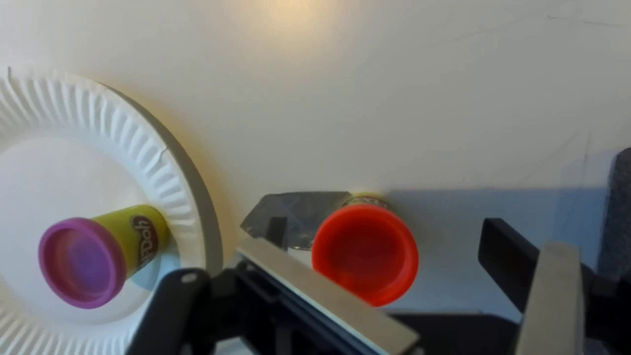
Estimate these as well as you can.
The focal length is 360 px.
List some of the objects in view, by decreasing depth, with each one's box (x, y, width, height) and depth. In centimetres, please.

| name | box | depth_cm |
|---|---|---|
| white paper plate | [0, 68, 222, 287] | 24.0 |
| dark gray object | [241, 191, 110, 59] | 22.7 |
| red play-doh can | [312, 195, 107, 112] | 17.6 |

